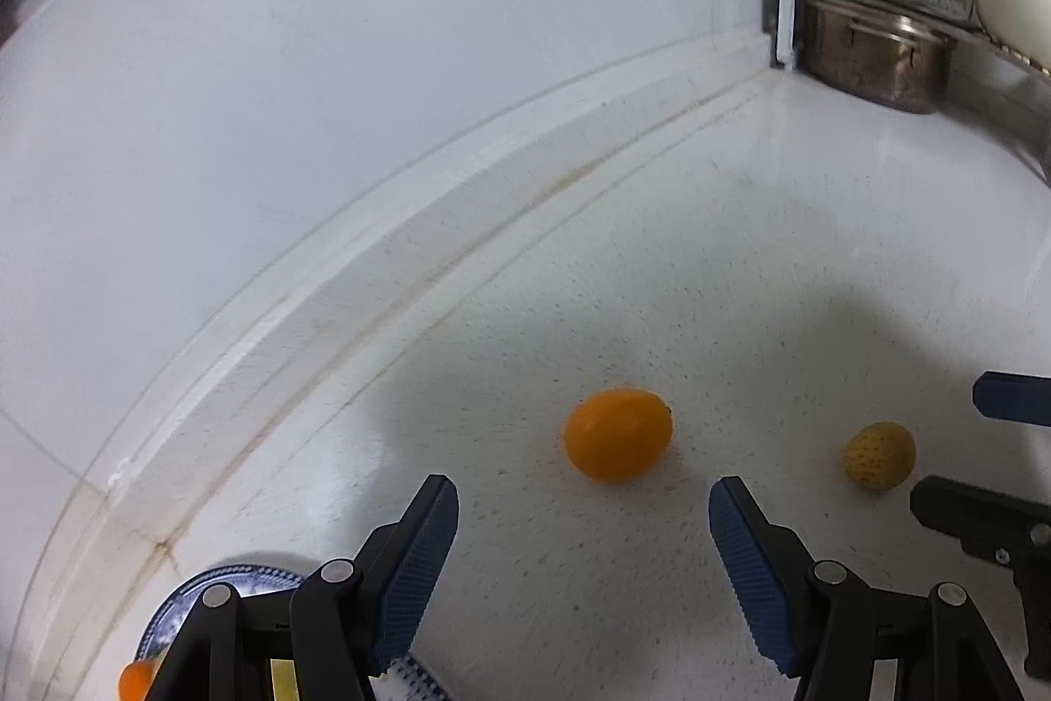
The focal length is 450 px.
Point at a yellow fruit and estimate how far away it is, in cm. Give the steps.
Position in the image: (615, 436)
Edges: (580, 470), (655, 395)
Apparent span = √((655 − 580)² + (470 − 395)²) = 106 px
True span ≈ 3.4 cm
Depth = focal length × true span / apparent span = 450 × 3.4 / 106 = 14.4 cm
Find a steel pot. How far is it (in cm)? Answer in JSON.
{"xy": [872, 54], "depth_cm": 30.8}
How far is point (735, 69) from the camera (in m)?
0.36
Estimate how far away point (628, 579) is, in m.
0.13
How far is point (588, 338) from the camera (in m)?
0.20
